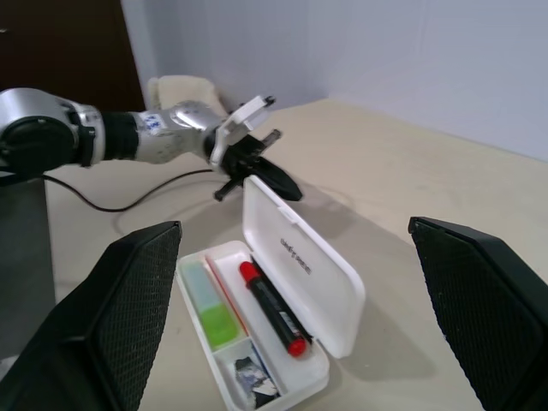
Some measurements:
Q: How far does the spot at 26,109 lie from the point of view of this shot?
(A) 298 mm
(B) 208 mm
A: A
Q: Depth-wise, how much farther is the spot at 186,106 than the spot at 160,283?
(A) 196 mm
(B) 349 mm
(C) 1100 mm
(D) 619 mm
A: B
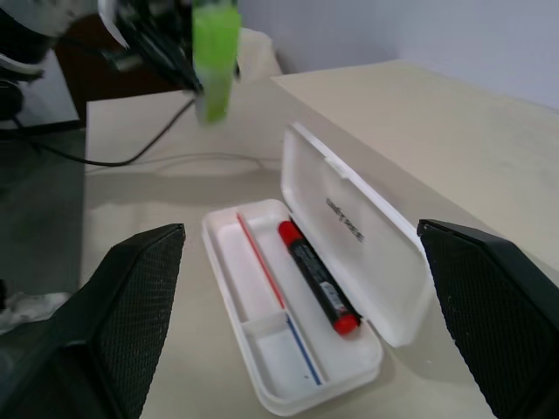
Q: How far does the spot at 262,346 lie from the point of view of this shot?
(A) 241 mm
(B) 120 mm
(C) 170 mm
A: A
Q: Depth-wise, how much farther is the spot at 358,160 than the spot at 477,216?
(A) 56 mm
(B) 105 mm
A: B
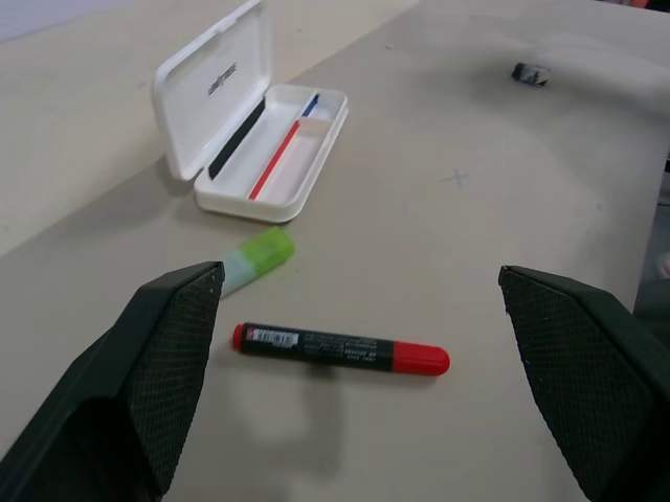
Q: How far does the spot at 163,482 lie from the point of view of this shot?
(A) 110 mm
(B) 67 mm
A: B
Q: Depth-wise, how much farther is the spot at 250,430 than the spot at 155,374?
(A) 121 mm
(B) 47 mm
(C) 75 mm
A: A
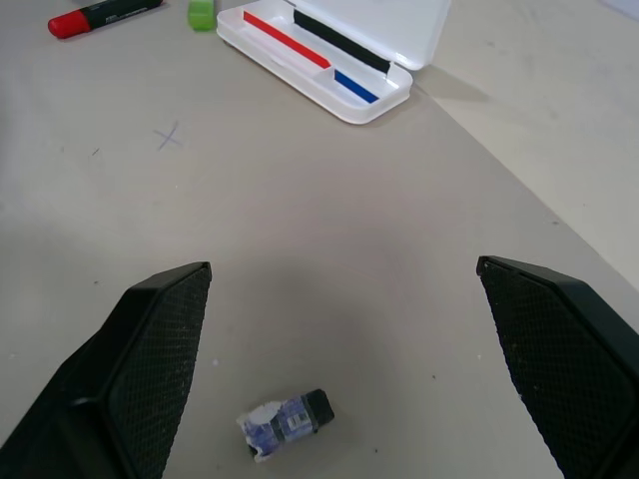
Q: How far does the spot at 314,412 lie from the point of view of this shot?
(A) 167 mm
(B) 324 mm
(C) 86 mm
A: A
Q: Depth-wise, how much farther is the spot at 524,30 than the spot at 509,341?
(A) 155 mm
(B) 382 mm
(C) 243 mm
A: B
